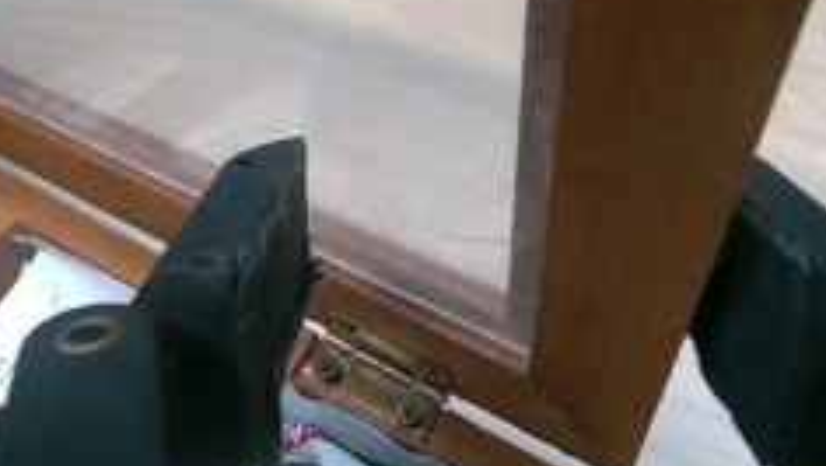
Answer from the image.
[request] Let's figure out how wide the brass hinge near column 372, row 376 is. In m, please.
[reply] about 0.012 m
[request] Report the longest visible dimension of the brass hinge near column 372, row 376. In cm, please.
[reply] about 2.4 cm
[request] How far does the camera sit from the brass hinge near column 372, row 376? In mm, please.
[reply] about 127 mm
